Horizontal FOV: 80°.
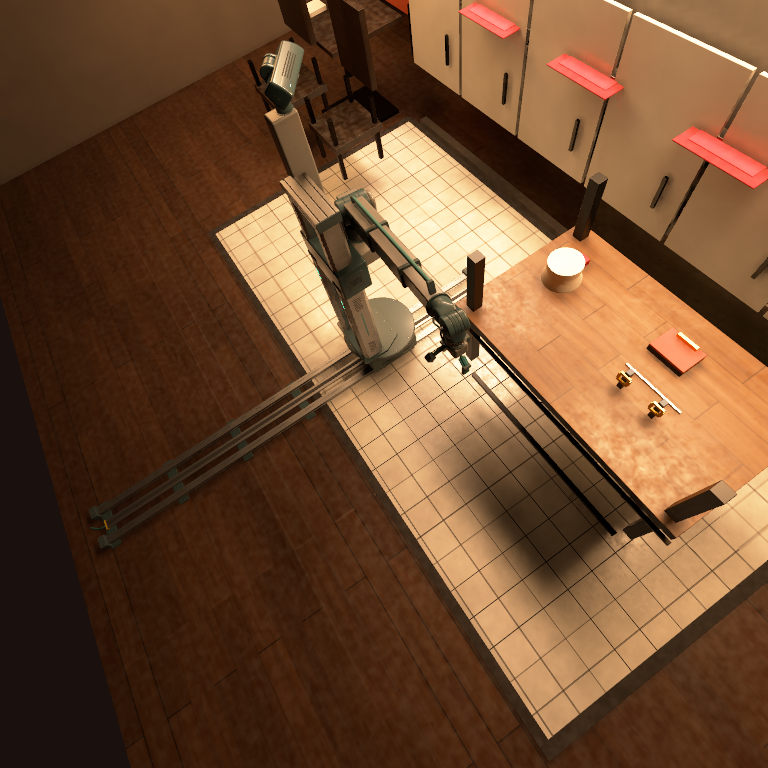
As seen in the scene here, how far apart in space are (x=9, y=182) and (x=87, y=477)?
3.397m

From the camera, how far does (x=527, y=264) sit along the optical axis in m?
2.066

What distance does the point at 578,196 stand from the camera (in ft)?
10.717

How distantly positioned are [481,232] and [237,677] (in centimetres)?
305.7

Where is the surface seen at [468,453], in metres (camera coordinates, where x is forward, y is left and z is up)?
(2.581, -0.475, -0.391)

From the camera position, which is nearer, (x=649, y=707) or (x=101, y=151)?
(x=649, y=707)

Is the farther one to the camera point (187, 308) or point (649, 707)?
point (187, 308)

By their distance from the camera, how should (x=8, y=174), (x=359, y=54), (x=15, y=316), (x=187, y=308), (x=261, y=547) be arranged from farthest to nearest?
(x=8, y=174)
(x=15, y=316)
(x=187, y=308)
(x=359, y=54)
(x=261, y=547)

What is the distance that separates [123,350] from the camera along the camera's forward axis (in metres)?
3.297

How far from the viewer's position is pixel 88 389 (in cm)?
319.5

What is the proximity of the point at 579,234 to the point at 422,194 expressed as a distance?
5.687 feet

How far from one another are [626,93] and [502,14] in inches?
34.13

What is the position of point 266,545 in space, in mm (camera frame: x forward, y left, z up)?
(2546, 652, -896)

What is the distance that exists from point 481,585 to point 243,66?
17.028ft

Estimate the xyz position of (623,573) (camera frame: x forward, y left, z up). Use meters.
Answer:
(2.215, -1.156, -0.914)

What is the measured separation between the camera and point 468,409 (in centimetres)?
269.3

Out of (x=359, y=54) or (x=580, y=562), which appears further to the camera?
(x=359, y=54)

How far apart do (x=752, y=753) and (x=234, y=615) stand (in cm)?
237.7

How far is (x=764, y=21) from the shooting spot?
156.6cm

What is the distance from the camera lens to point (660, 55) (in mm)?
1863

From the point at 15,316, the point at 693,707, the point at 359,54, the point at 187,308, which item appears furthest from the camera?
the point at 15,316

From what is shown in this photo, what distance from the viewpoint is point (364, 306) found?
7.416 feet

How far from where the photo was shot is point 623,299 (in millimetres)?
1917
